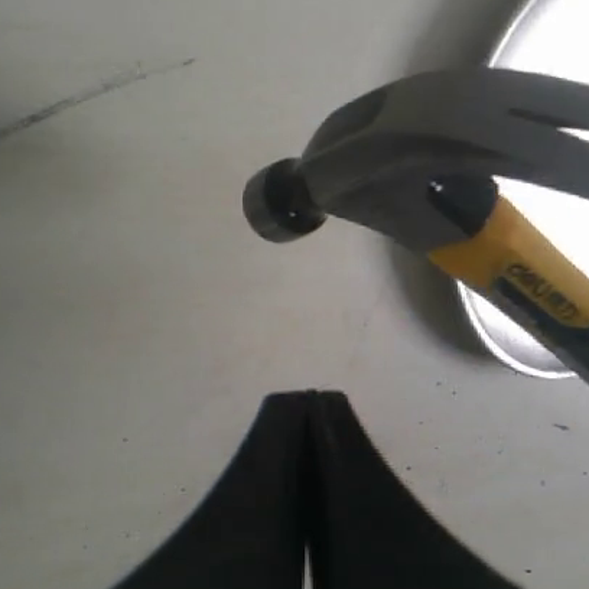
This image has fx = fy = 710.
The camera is 214mm above the table.
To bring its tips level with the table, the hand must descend 125mm.
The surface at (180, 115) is 0mm above the table.
